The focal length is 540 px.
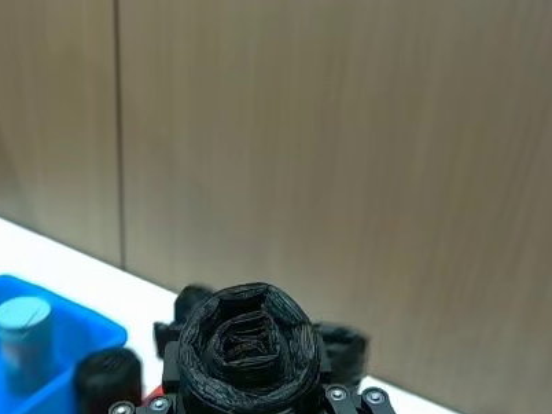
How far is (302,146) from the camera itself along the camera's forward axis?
523 millimetres

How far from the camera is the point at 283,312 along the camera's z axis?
15.2 centimetres

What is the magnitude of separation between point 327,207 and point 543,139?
196 mm

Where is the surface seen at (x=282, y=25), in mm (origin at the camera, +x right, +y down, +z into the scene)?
(5, -166, 491)

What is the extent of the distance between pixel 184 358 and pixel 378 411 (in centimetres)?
5.2

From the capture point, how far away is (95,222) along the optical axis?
2.302ft

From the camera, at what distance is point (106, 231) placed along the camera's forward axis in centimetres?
69.7

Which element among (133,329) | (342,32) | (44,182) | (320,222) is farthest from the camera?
(44,182)

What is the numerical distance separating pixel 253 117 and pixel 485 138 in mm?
216

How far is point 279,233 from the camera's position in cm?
57.2

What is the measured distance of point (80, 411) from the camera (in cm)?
30.6

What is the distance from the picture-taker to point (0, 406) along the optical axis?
0.484 metres

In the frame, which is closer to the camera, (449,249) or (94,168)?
(449,249)

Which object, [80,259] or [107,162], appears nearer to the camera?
[107,162]

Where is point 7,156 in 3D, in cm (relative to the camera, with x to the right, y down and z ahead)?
(-38.6, -7.3, 74.5)

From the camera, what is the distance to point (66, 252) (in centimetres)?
74.1

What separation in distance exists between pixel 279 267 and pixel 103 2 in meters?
0.351

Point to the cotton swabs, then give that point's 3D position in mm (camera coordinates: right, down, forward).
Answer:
(21, 340), at (-227, 119, 467)
